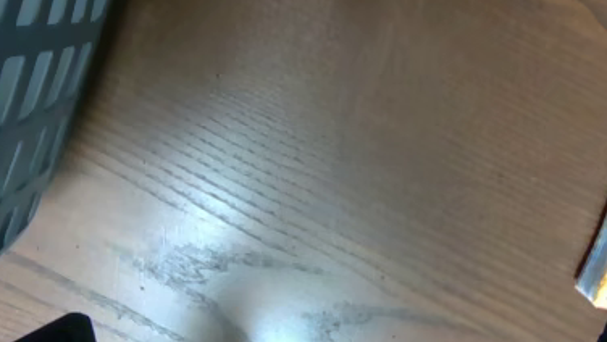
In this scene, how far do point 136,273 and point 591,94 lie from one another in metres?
0.282

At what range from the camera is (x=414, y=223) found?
0.304 m

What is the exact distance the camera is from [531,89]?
28.2cm

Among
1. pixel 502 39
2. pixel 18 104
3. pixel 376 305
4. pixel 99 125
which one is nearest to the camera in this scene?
pixel 18 104

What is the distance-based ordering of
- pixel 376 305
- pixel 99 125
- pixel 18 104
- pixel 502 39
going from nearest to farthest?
pixel 18 104 < pixel 502 39 < pixel 99 125 < pixel 376 305

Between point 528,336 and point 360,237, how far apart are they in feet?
0.412

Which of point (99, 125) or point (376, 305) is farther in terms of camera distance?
point (376, 305)

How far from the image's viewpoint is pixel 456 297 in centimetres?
31.5

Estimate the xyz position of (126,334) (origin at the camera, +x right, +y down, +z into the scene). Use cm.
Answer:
(-10.7, 9.9, 32.9)

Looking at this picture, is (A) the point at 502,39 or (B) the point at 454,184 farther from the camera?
(B) the point at 454,184

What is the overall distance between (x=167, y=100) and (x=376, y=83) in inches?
4.53

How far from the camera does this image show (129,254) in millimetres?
315

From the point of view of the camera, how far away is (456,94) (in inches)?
11.18

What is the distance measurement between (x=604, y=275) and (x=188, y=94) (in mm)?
252

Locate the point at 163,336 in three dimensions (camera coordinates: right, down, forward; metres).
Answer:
(-0.084, 0.101, 0.328)

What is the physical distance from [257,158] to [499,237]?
149mm

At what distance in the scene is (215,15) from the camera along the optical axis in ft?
0.915

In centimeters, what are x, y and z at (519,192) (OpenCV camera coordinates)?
(12.6, 1.3, 29.7)

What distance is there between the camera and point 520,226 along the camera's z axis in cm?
30.2

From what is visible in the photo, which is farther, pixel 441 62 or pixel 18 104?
pixel 441 62

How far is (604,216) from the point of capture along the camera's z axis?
298mm

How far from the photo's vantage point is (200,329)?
326 millimetres

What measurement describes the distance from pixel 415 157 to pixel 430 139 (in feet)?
0.042
